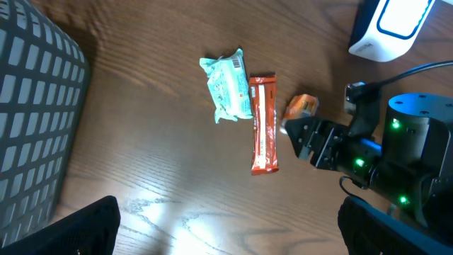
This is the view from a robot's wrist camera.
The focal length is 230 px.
Where's the small orange packet at (262,84) relative to the claw, left or right? Right
How far ahead of your fingertips is the teal packet at (224,69), counting only the way the gripper faces? Measure in inches. No need to be exact. 13 in
Along the gripper's pointing direction, how far is the fingertip plane from the small orange packet at (262,84)? Measure in inches. No need to be exact. 13 in
Is the closest approach of the TCP's axis to the teal packet at (224,69) within 1 in? Yes
